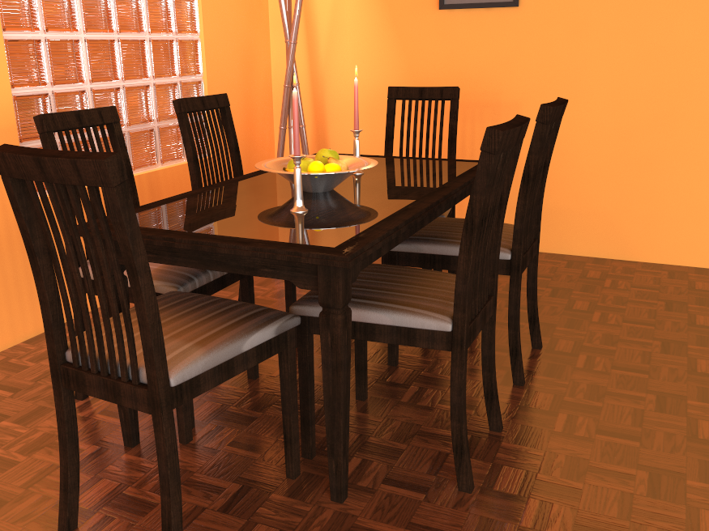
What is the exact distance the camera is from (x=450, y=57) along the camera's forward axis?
3.38 meters

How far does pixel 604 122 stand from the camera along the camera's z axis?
10.5 ft

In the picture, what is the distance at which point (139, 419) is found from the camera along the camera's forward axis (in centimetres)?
192

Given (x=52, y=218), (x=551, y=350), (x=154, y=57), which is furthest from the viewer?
(x=154, y=57)

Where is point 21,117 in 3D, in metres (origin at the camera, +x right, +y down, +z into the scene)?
(-1.11, -0.49, 2.38)

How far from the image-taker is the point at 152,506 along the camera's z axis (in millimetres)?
1556

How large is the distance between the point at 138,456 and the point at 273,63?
2522 mm

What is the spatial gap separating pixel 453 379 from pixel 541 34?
2.17m

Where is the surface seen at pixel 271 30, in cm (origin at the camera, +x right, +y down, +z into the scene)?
(-43, -121, 371)

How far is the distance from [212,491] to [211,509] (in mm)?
67

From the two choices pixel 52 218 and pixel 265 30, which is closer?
pixel 52 218

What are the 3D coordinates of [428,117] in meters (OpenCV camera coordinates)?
(0.29, -0.57, 2.81)

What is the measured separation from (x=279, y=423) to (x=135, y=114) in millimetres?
1576

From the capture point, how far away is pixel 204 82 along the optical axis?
10.7 feet

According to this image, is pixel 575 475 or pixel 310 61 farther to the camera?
pixel 310 61

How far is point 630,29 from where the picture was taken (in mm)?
3052

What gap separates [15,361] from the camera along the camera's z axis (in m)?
2.30

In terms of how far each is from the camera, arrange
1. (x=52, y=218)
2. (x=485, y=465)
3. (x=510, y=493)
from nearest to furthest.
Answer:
(x=52, y=218) < (x=510, y=493) < (x=485, y=465)

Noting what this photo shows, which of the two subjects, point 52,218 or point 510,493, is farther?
point 510,493

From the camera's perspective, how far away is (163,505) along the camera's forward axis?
52.0 inches

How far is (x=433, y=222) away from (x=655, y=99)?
55.8 inches

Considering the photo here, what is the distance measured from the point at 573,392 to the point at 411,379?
46cm

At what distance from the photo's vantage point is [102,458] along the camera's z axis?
68.5 inches
